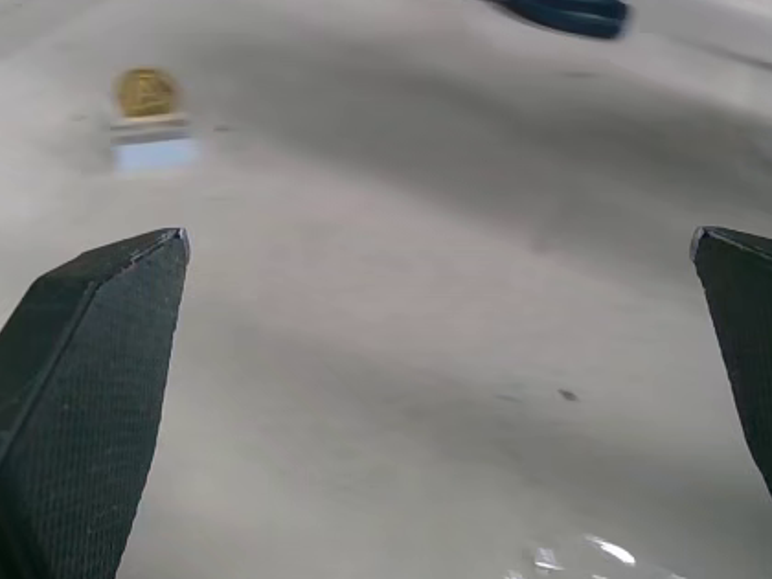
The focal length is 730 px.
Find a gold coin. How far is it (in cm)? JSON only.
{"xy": [147, 94], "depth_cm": 28.1}
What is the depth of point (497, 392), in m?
0.224
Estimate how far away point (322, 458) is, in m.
0.201
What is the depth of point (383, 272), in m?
0.255
